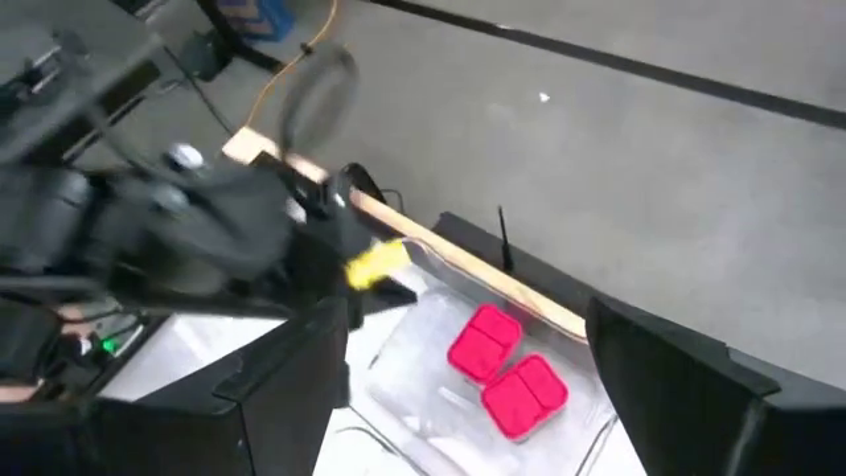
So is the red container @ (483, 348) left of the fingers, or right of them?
right
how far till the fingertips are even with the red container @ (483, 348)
about 0.232 meters
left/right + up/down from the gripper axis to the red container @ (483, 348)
right by 0.039 meters / down by 0.172 meters
